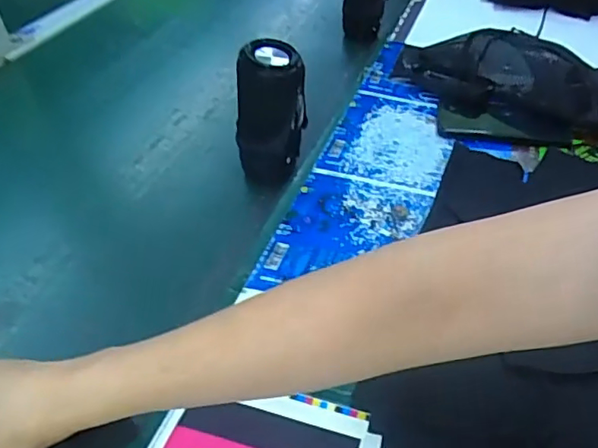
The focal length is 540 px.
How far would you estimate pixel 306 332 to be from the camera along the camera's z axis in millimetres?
312

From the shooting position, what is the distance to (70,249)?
1.751ft

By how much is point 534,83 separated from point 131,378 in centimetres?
58.1

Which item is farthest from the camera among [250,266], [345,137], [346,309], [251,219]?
[345,137]

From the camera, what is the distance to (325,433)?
0.388 meters

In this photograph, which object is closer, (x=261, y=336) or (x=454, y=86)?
(x=261, y=336)

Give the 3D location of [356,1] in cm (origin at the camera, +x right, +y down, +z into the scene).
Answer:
(8.4, -31.9, 74.9)

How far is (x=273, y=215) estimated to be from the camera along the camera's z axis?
0.553m

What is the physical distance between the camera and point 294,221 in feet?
1.769

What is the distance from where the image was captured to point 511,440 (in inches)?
13.69

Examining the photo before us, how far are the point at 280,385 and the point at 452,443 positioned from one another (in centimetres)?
12.4

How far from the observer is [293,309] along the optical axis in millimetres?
313

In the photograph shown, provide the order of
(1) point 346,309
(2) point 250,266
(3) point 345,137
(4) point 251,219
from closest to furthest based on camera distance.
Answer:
(1) point 346,309 < (2) point 250,266 < (4) point 251,219 < (3) point 345,137

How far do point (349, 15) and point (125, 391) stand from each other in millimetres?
625

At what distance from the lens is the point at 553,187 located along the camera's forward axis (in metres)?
0.550

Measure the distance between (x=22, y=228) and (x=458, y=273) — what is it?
45.0 centimetres

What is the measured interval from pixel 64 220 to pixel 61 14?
19.09 inches

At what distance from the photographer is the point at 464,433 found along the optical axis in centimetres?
35.7

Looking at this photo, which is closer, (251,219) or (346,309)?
(346,309)

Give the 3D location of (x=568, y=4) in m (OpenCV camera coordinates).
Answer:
(0.467, -0.381, 0.860)

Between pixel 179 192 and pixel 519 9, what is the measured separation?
0.665 metres

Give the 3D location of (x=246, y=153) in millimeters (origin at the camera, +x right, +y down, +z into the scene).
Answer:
(-52, -75, 568)

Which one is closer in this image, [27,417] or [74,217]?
[27,417]
